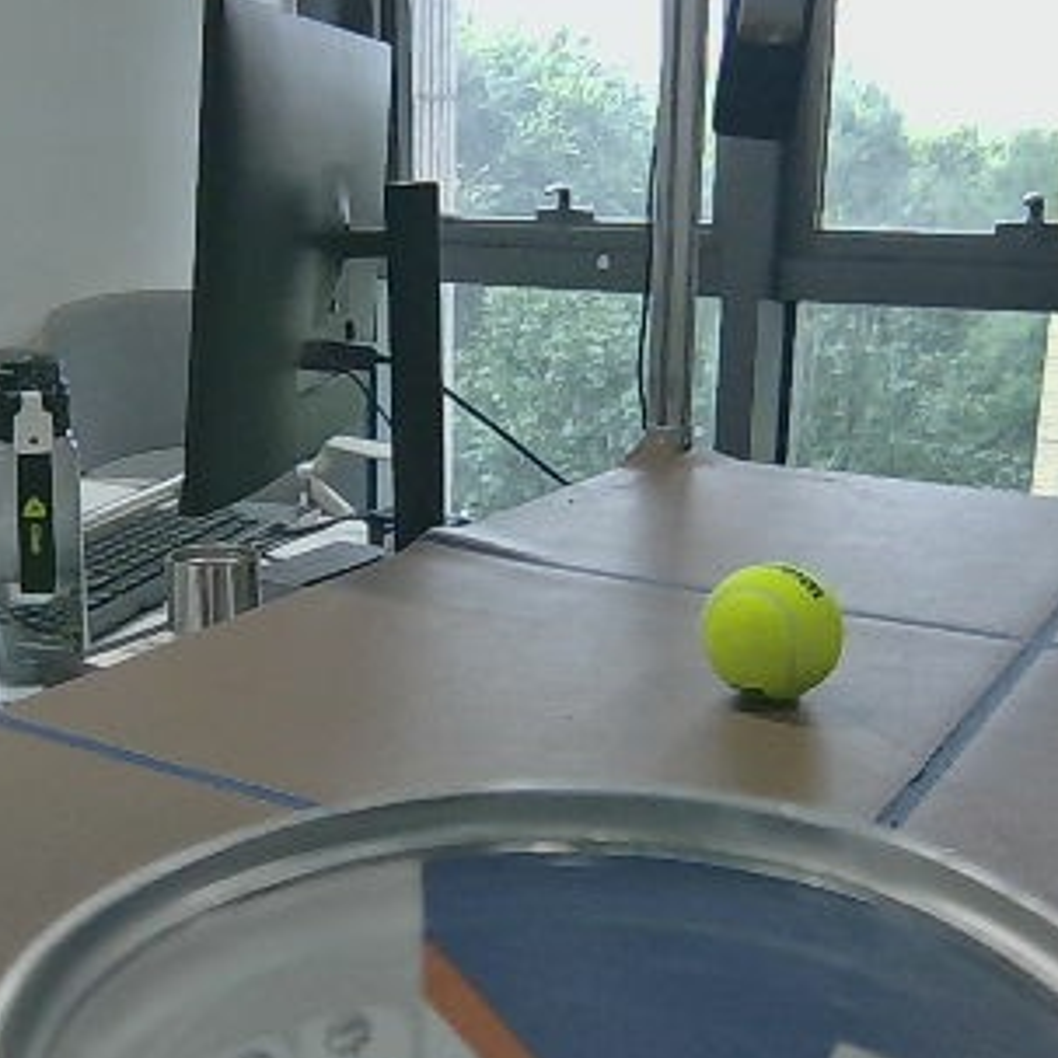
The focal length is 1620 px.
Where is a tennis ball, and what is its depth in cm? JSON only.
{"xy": [773, 633], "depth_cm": 76.5}
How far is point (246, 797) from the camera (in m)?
0.676
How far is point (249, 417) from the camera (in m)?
1.082
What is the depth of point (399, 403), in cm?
123.0
